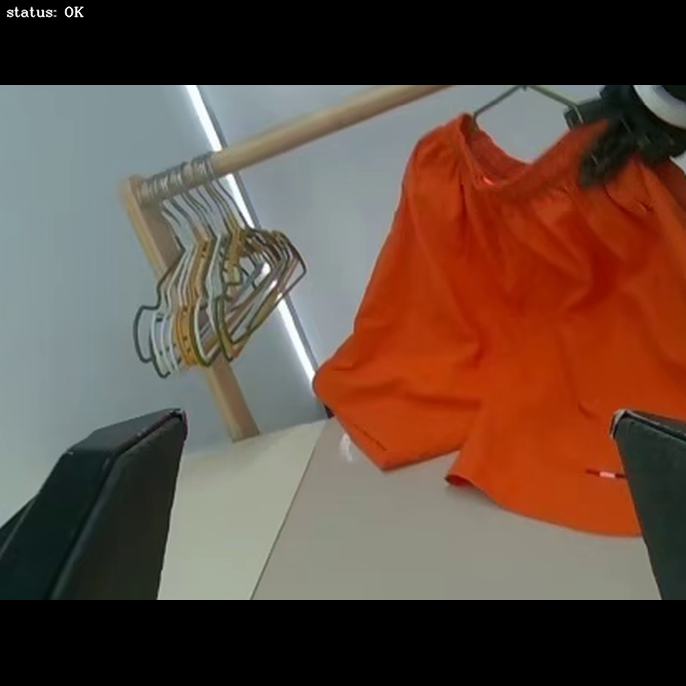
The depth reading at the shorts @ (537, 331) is six hundred twenty-five millimetres.
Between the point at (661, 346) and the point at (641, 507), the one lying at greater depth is the point at (661, 346).
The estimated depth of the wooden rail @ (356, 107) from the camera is seven hundred four millimetres.
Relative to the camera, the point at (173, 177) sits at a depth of seven hundred thirty-eight millimetres.
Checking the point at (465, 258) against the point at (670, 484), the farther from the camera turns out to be the point at (465, 258).
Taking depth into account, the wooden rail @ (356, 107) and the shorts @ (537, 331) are two hundred ninety-nine millimetres apart.
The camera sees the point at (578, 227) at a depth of five hundred sixty-one millimetres.
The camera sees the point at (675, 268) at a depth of five hundred six millimetres.
